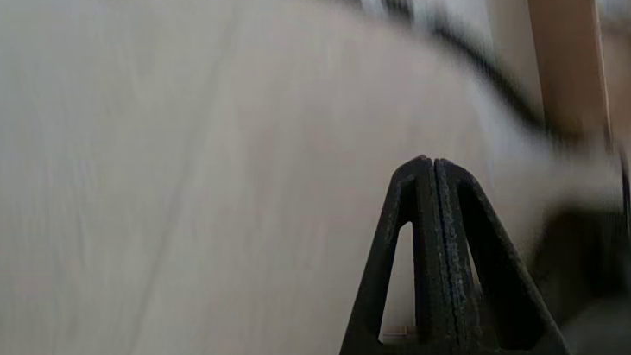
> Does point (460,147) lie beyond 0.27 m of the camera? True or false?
True
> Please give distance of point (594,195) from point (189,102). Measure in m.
0.460
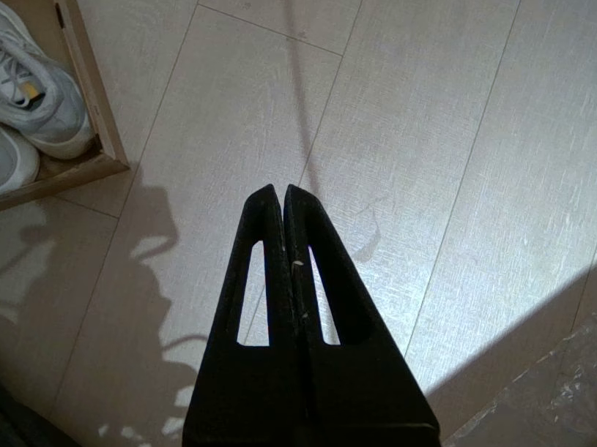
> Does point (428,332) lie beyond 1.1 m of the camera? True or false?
False
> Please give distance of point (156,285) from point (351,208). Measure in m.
0.269
